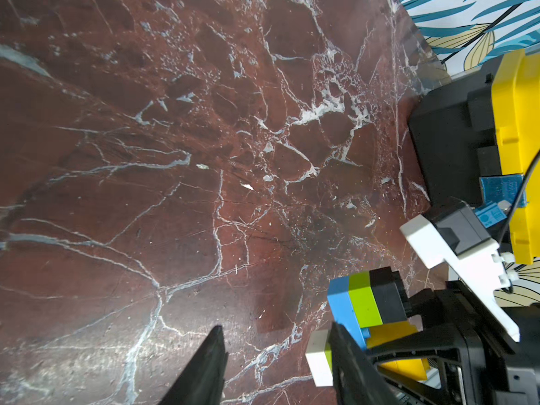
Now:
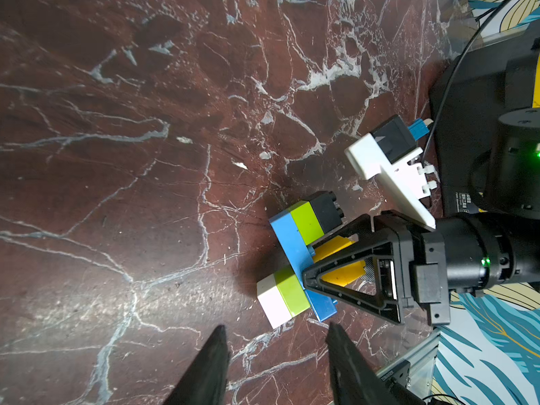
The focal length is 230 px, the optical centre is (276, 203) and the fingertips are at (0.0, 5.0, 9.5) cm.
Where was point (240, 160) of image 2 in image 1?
[247, 182]
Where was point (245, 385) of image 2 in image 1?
[258, 399]
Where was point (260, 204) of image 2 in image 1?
[265, 220]
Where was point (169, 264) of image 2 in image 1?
[189, 272]
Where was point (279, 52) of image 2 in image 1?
[275, 97]
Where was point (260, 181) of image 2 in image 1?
[265, 200]
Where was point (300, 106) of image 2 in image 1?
[295, 137]
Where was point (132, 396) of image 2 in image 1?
[155, 399]
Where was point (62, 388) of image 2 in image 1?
[96, 385]
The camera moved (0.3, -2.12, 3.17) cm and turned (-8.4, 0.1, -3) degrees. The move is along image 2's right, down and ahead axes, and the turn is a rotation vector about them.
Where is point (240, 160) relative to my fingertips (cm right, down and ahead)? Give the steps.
In image 1: (247, 182)
Lens distortion: small, but non-square pixels can throw off triangulation
Estimated depth: about 20.2 cm
Right of the camera: about -3.2 cm
Down from the camera: about -3.6 cm
Offset = (right, down, depth) - fingertips = (-3.2, -3.6, 20.2) - (0.0, 5.0, 9.5) = (-3.2, -8.6, 10.7) cm
Between the fingers? no
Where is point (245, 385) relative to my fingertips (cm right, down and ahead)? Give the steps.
In image 1: (258, 399)
Lens distortion: small
With the camera's turn undone = (258, 399) rotated by (8.4, -0.1, 3) degrees = (251, 346)
Disparity in y = 346 - 385 = -39 px
Pixels from centre = 346 - 203 = 143 px
Depth = (focal length * move down - pixels from centre * move ahead) / disparity = (230 * (-2.12) - 143 * 3.17) / (-39) = (-487.6 - 453.31) / (-39) = -940.91 / (-39) = 24.1 cm
Right of the camera: about -3.3 cm
Down from the camera: about 17.9 cm
Offset = (right, down, depth) - fingertips = (-3.3, 17.9, 24.1) - (0.0, 5.0, 9.5) = (-3.3, 12.9, 14.6) cm
Between the fingers? no
